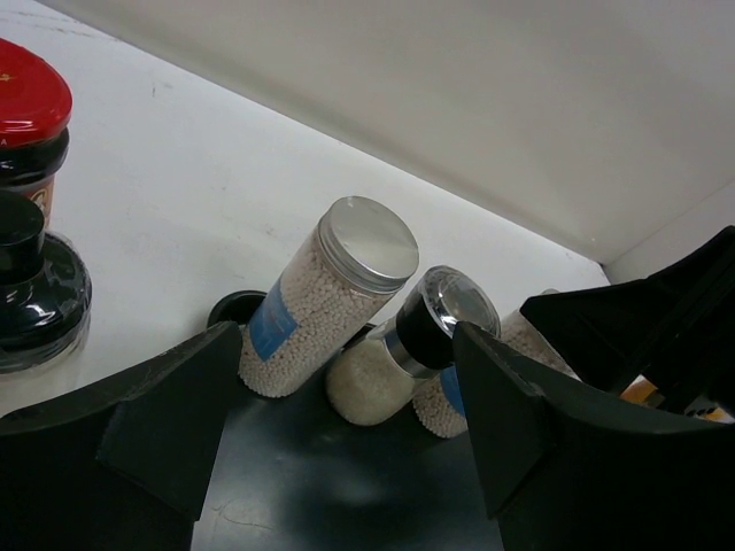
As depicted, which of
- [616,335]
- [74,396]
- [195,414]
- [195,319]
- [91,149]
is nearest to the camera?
[74,396]

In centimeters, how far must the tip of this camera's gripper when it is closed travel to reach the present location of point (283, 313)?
11.8

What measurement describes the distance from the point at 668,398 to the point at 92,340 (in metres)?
0.324

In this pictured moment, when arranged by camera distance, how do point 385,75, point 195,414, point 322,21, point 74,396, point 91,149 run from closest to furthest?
point 74,396 → point 195,414 → point 91,149 → point 322,21 → point 385,75

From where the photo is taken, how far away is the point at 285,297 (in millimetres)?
258

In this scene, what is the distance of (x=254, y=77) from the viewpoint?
0.548 meters

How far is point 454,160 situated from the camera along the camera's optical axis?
2.199 ft

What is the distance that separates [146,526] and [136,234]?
292 mm

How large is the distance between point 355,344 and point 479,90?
0.418 m

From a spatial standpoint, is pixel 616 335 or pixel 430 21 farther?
pixel 430 21

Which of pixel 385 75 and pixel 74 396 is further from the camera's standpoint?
pixel 385 75

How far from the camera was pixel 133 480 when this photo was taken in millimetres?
82

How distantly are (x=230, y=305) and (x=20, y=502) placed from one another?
26.4cm

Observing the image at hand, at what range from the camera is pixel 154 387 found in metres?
0.090

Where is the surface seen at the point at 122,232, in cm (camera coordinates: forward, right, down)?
(33.2, -17.7, -3.7)

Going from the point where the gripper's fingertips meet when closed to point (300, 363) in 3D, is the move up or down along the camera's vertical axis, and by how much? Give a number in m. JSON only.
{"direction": "down", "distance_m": 0.035}

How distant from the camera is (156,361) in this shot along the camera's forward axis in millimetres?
106

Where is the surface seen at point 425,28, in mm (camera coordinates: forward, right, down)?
(516, 77, -295)

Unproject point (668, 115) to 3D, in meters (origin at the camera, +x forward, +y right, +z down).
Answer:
(0.636, 0.445, -0.239)

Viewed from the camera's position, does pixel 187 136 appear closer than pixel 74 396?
No

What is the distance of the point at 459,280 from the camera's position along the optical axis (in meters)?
0.289

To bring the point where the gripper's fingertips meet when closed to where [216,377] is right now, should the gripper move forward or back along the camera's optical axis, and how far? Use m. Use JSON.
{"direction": "back", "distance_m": 0.023}

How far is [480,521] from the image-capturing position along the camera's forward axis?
0.352 m

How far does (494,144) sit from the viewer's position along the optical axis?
651 millimetres

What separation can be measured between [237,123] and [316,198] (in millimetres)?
121

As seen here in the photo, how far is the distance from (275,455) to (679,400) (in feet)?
0.764

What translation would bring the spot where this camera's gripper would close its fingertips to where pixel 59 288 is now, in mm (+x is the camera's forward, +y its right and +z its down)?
(22, -111, -14)
